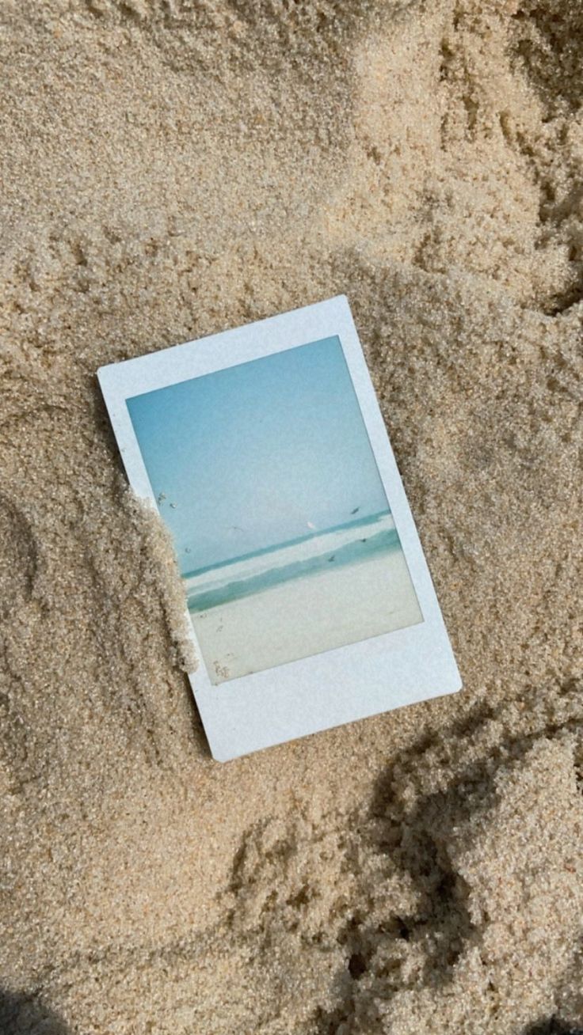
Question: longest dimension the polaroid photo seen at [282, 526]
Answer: Around 8.6 cm long.

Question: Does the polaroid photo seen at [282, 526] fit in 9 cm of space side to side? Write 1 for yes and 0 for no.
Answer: 1

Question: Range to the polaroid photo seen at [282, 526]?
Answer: It's about 21.7 cm away.

